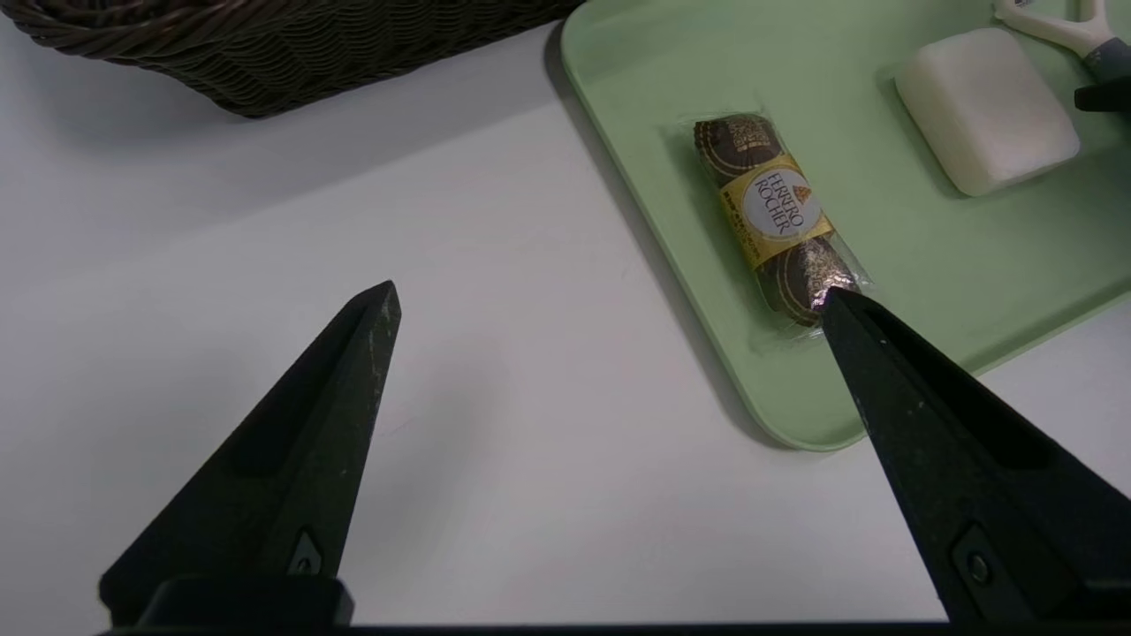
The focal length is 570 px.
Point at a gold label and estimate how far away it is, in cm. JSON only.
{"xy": [775, 213], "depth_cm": 26.4}
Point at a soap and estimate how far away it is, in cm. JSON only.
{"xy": [983, 107], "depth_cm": 29.5}
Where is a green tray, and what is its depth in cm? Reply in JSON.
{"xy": [995, 266], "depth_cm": 30.0}
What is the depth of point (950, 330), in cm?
28.8
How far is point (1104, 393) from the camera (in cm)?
28.5
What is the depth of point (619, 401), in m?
0.268
